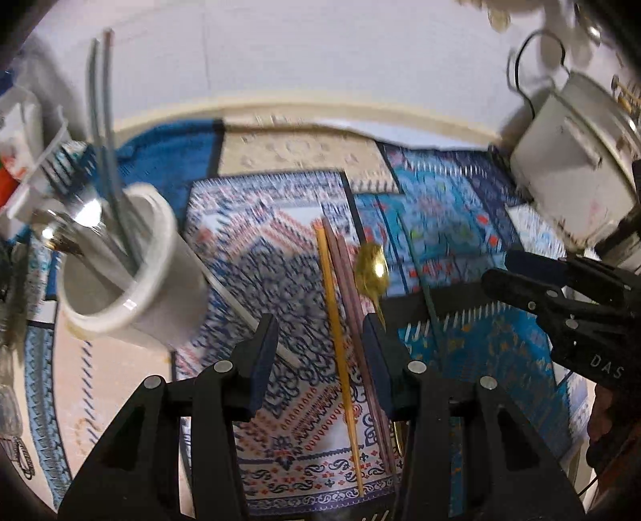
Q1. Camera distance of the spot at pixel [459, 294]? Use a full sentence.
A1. From the viewpoint of this photo, the spot at pixel [459, 294] is 21.5 centimetres away.

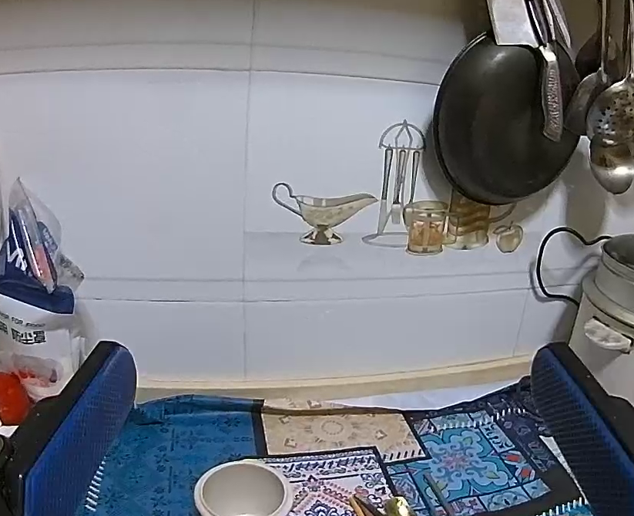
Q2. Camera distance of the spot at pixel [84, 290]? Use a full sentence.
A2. From the viewpoint of this photo, the spot at pixel [84, 290] is 58.2 centimetres away.

